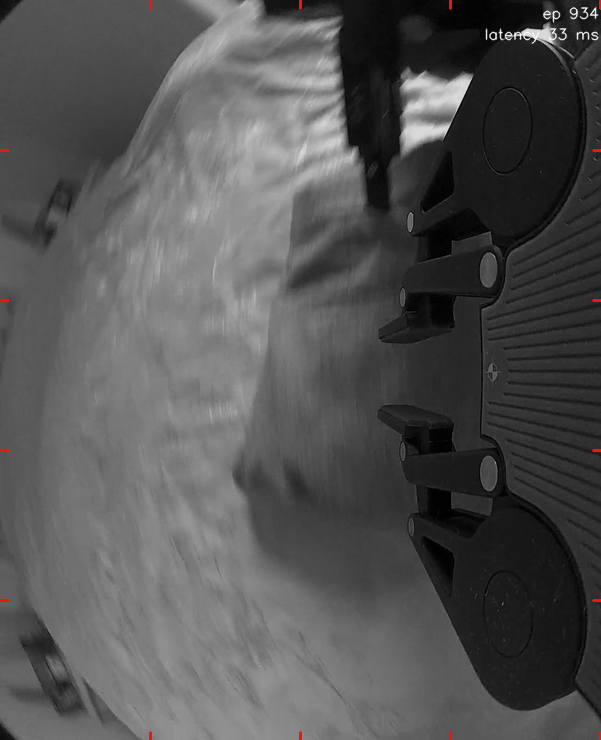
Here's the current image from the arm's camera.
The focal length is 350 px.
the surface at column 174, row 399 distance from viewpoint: 0.384 m.
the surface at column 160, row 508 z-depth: 0.370 m.
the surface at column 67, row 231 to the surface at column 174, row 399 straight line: 1.117 m.
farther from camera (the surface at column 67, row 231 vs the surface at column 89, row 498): The surface at column 67, row 231.
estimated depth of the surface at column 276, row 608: 0.265 m.
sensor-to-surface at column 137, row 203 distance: 0.585 m.
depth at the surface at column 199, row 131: 0.495 m.
